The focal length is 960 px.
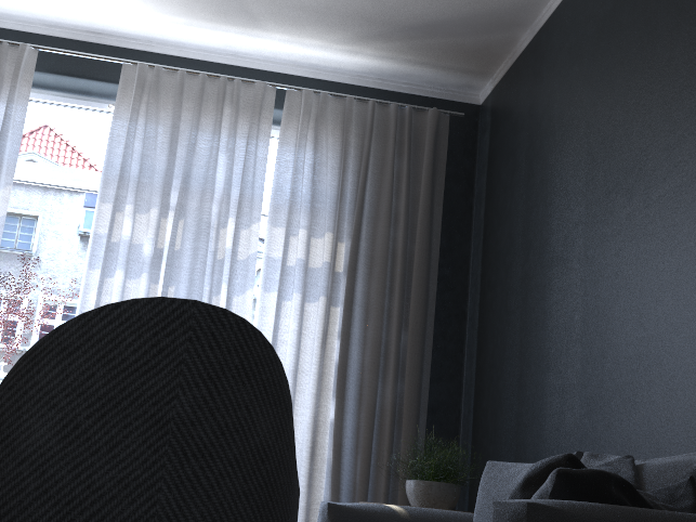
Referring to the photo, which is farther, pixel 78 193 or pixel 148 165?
pixel 78 193

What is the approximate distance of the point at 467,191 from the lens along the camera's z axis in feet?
18.1

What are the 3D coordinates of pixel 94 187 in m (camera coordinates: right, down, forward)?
(-1.41, -0.41, 5.32)

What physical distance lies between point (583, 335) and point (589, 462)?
104cm

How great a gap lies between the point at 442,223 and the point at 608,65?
1777 mm

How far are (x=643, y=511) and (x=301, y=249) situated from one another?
345 centimetres

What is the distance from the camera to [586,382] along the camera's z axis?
3.64 metres

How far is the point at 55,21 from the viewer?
523cm

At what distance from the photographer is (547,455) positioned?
155 inches

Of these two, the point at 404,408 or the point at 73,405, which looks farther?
the point at 404,408

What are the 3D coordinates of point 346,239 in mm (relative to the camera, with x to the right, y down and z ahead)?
(-6, -113, 5128)

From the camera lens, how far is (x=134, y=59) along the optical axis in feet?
17.5

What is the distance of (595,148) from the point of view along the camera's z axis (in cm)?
384

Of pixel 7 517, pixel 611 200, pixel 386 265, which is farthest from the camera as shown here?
pixel 386 265

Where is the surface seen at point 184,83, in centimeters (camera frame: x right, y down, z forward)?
(-88, -96, 517)

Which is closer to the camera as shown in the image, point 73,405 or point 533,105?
point 73,405

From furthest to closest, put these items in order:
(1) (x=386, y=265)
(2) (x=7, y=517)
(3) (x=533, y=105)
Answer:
(1) (x=386, y=265) > (3) (x=533, y=105) > (2) (x=7, y=517)

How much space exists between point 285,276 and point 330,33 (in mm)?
1320

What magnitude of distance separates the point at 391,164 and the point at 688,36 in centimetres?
224

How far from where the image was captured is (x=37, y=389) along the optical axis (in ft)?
4.46

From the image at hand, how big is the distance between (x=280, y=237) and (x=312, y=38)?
110 centimetres

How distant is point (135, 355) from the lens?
4.46ft

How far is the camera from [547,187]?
4345 mm
